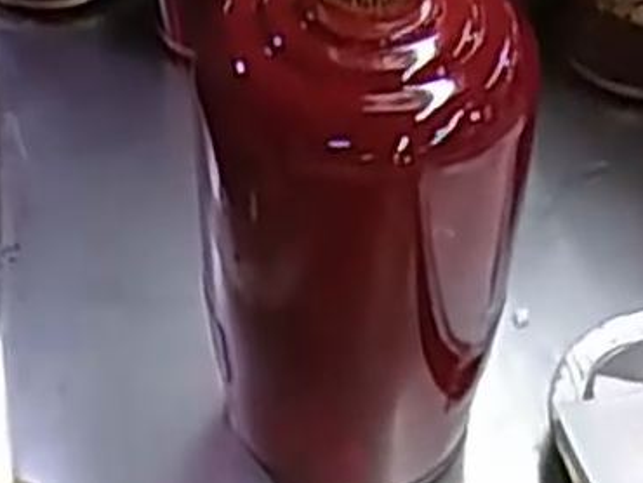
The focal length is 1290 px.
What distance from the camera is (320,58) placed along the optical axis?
0.964 ft

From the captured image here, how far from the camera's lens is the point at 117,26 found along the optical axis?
22.05 inches

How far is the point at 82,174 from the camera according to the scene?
0.497 metres

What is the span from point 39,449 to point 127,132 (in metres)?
0.139

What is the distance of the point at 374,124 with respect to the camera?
11.42 inches

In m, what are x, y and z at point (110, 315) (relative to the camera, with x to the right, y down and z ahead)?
(-0.074, 0.025, 0.459)

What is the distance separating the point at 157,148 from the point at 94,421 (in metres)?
0.121

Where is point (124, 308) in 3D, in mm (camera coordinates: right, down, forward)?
(-70, 23, 461)

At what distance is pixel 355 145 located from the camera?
0.292 m

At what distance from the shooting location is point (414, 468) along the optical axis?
1.301ft

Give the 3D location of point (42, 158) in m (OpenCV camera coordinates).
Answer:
(-0.108, -0.032, 0.499)

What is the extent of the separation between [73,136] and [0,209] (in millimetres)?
45

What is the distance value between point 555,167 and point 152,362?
17.3 centimetres

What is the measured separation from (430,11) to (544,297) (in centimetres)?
19.1

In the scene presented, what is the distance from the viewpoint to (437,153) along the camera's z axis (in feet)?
0.965

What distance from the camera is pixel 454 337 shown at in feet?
1.158

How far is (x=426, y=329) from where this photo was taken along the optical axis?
34.7 centimetres
